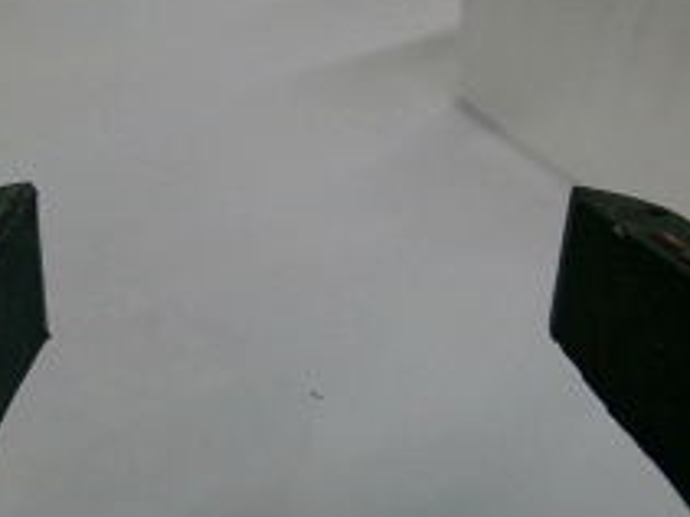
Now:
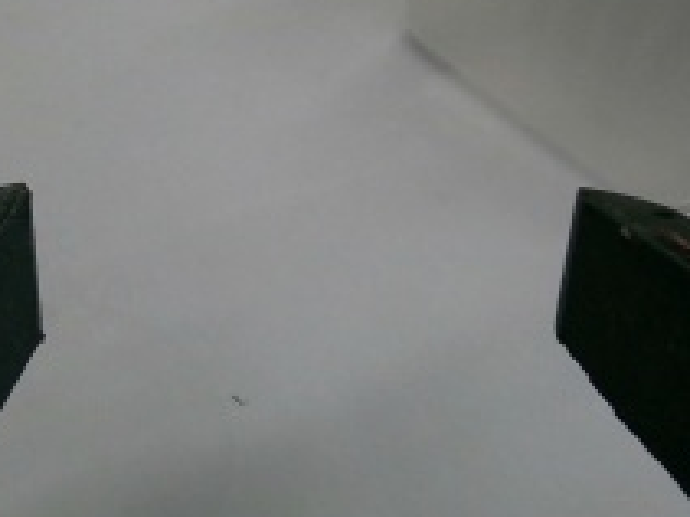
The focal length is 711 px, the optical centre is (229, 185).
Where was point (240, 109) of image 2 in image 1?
[312, 159]
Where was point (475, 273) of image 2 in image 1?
[521, 296]
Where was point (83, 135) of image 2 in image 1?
[178, 179]
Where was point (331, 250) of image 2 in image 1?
[394, 275]
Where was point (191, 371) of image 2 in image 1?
[275, 369]
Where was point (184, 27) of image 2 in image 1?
[262, 92]
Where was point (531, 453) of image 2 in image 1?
[571, 443]
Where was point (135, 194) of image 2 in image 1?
[224, 228]
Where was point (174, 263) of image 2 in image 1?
[259, 283]
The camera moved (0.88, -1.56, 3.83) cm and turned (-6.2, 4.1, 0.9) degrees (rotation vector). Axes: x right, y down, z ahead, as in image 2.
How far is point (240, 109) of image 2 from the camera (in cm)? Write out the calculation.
Same point in image 1: (312, 159)
Lens distortion: small
Without the rotation = (312, 159) rotated by (6.2, -4.1, -0.9) degrees = (260, 81)
Disparity in y = 81 − 109 = -28 px
Pixels from centre = 81 − 185 = -104 px
Depth = (focal length × move down − pixels from centre × move ahead) / disparity = (711 × (-1.56) − (-104) × 3.83) / (-28) = (-1109.16 − (-398.32)) / (-28) = -710.84 / (-28) = 25.4 cm
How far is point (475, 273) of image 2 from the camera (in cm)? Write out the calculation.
Same point in image 1: (521, 296)
Lens distortion: small
Without the rotation = (521, 296) rotated by (6.2, -4.1, -0.9) degrees = (461, 212)
Disparity in y = 212 − 273 = -61 px
Pixels from centre = 212 − 185 = 27 px
Depth = (focal length × move down − pixels from centre × move ahead) / disparity = (711 × (-1.56) − 27 × 3.83) / (-61) = (-1109.16 − 103.41) / (-61) = -1212.57 / (-61) = 19.9 cm
